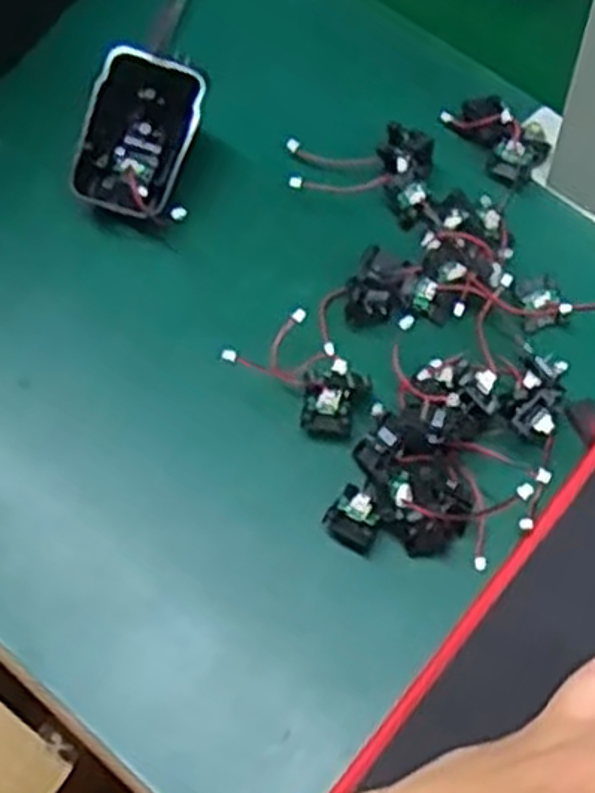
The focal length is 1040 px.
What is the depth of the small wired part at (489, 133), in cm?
49.4
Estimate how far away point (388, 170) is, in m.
0.473
